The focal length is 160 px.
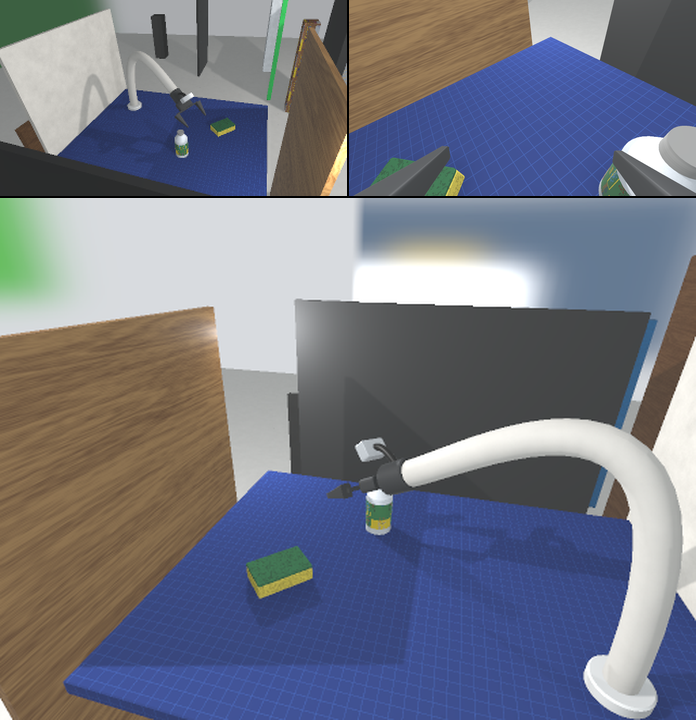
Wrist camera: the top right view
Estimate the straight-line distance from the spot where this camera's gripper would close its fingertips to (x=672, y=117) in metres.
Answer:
0.280

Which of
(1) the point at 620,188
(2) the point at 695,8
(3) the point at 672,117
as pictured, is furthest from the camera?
(2) the point at 695,8

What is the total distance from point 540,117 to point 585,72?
15.6cm

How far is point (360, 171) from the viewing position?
0.272m

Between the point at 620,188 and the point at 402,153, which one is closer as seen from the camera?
the point at 620,188

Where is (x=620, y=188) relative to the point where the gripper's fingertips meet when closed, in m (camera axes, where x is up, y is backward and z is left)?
(-0.042, -0.035, -0.080)

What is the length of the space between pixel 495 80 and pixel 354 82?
0.352 meters

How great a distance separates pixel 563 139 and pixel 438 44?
0.421m

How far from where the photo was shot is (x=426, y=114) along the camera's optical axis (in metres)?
0.343

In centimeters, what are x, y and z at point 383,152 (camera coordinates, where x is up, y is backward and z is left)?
(-10.0, -29.1, 25.3)

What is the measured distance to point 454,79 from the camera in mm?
536

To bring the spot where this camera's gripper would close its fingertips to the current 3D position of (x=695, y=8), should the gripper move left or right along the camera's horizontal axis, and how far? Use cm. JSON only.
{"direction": "right", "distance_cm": 45.1}

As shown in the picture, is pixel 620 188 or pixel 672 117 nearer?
pixel 620 188

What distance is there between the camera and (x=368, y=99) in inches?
17.01

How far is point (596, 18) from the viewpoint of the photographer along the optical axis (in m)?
2.310

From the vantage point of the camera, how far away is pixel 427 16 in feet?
1.315

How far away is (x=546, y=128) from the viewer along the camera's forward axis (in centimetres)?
27.6

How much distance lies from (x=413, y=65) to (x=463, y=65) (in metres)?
0.137

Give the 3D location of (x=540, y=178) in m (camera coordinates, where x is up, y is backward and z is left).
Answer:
(-0.112, -0.223, -0.025)

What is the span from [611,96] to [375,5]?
524 mm

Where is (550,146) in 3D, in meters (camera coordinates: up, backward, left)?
(-0.077, -0.253, -0.044)

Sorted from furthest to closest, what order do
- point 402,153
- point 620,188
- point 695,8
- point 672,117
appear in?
1. point 695,8
2. point 402,153
3. point 672,117
4. point 620,188

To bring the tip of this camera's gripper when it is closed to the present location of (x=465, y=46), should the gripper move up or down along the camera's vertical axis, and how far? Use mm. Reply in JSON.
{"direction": "up", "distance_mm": 196}

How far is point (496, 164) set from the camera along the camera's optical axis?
246mm

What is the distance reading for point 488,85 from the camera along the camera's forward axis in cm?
37.9

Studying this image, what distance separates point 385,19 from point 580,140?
1.589ft

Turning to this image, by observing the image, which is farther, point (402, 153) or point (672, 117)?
point (402, 153)
